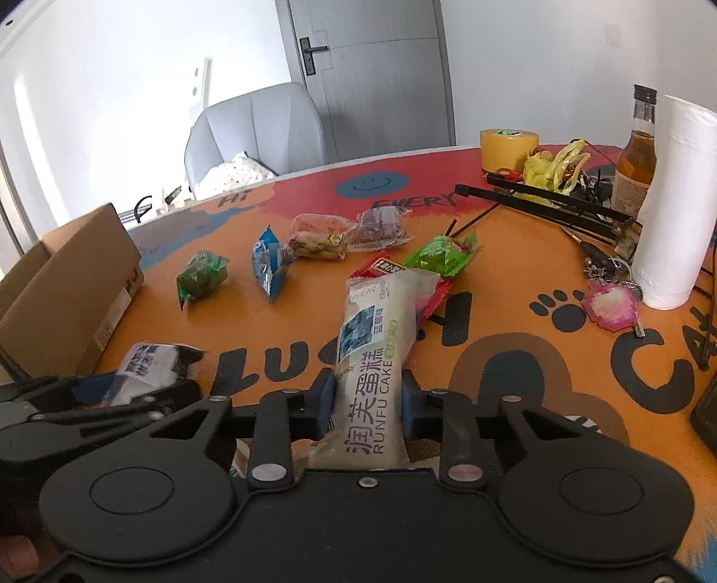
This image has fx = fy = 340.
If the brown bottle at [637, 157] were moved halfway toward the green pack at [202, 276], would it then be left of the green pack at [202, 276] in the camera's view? no
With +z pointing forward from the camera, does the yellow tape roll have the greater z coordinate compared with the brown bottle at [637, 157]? yes
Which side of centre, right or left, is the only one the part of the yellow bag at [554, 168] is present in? right
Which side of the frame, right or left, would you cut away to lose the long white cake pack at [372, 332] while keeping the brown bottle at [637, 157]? left
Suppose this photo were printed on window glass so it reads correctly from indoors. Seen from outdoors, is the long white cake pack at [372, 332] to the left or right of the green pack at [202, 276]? left
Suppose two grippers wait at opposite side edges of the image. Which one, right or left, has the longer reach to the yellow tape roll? left
